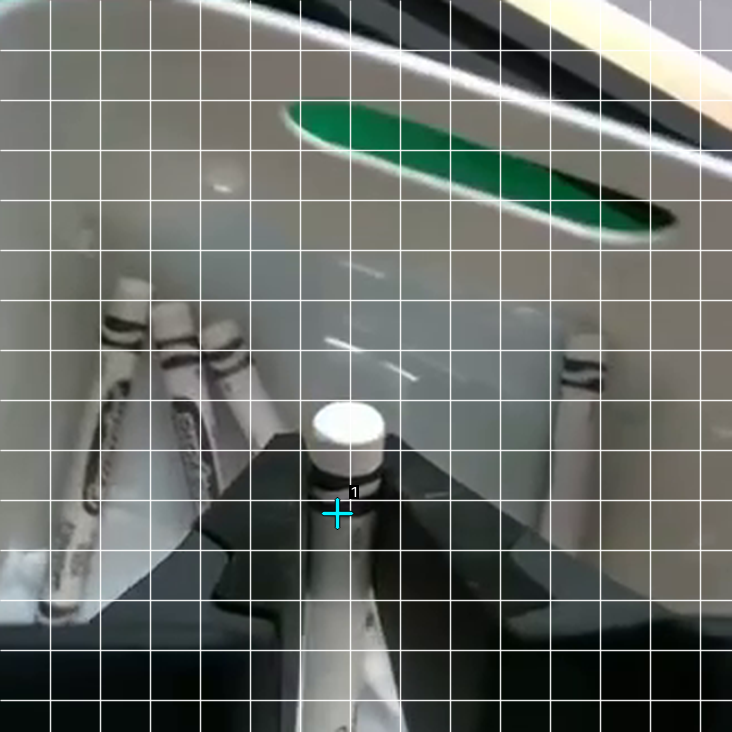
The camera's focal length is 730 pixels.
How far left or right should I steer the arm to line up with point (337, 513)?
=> left by 0.003 metres
